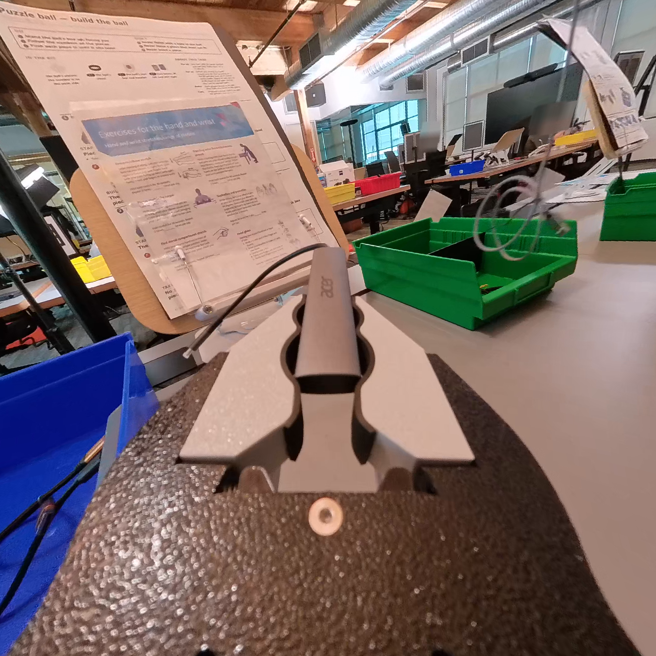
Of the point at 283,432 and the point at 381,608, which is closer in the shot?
the point at 381,608

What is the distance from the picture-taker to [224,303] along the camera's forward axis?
0.36m

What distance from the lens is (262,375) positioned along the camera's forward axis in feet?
0.28

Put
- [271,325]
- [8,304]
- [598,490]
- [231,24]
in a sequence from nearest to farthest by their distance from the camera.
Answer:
1. [271,325]
2. [598,490]
3. [8,304]
4. [231,24]

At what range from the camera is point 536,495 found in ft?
0.19

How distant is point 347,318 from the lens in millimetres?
111

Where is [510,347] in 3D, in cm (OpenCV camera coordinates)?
(22.5, 2.4, 33.9)

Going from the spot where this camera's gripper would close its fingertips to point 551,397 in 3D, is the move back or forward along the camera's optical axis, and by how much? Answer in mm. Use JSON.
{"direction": "forward", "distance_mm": 111}

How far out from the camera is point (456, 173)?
10.198 feet

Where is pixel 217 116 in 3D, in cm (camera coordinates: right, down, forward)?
(-16.6, -31.7, 41.4)

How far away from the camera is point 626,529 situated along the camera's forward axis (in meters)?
0.17

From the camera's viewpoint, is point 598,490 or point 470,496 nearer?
point 470,496

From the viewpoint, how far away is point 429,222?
62.3 centimetres

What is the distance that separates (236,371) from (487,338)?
364mm

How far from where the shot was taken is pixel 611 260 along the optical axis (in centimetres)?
49.4

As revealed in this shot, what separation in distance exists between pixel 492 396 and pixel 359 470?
0.15 m

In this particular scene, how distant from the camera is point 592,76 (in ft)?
2.59

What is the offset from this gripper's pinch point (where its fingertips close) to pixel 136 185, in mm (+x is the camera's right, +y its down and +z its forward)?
(-246, -169, 200)

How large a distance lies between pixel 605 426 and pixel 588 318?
0.635 feet

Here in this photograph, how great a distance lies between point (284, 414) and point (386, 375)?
0.111 feet

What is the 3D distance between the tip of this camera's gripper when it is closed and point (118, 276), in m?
0.31

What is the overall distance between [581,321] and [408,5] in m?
5.01

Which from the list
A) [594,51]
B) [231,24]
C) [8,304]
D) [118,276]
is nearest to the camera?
[118,276]

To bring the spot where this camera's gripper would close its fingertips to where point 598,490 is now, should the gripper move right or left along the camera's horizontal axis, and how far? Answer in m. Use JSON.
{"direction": "right", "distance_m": 0.187}

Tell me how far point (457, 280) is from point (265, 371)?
13.41 inches

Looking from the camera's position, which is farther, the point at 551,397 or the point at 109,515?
the point at 551,397

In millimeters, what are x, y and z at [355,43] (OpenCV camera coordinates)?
(406, -4249, 4111)
